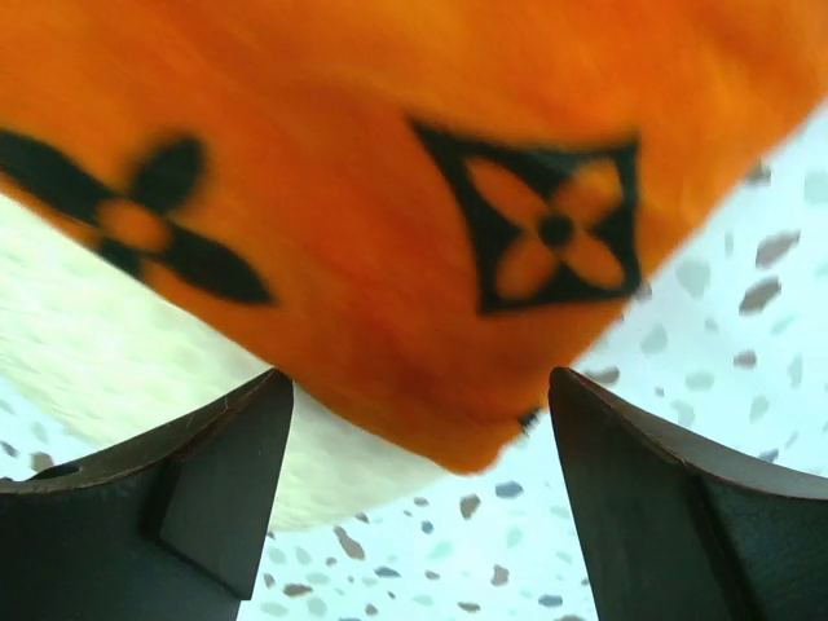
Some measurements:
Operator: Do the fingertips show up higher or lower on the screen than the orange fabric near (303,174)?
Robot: The fingertips are lower in the frame.
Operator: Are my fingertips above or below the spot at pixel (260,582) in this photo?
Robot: The fingertips appear above the spot at pixel (260,582) in the photo.
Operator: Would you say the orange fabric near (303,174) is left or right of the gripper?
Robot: Left, I think.
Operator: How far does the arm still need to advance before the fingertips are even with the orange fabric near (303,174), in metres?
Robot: 0.030 metres from the fingertips.
